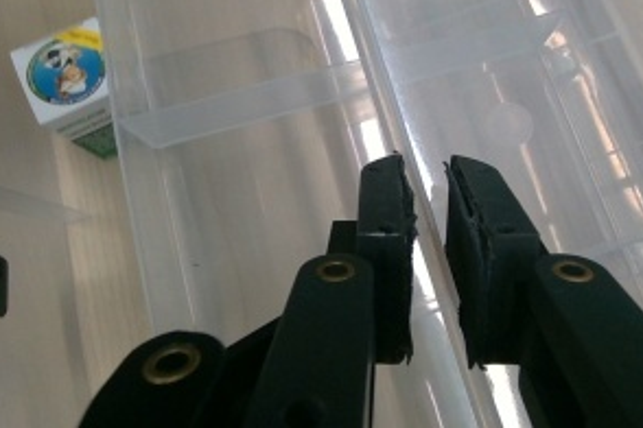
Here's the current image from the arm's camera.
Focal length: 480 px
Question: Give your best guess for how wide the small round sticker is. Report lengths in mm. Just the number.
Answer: 35

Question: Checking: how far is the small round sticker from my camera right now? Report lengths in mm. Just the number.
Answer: 231

